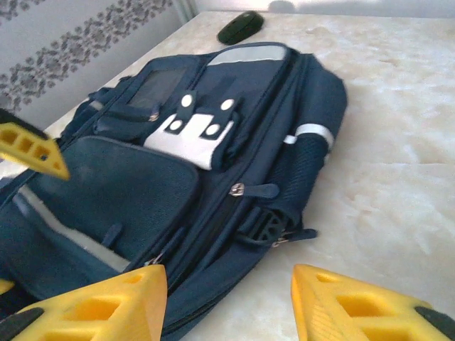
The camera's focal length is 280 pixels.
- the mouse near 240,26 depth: 52.9 cm
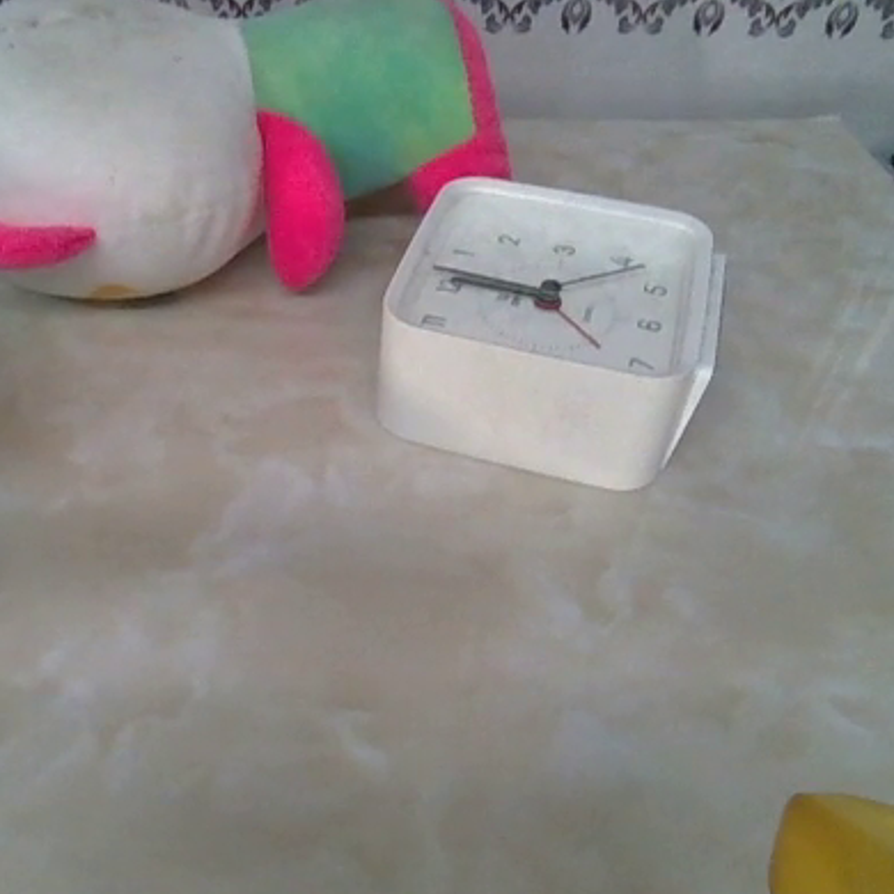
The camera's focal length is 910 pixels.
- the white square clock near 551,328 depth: 25.2 cm
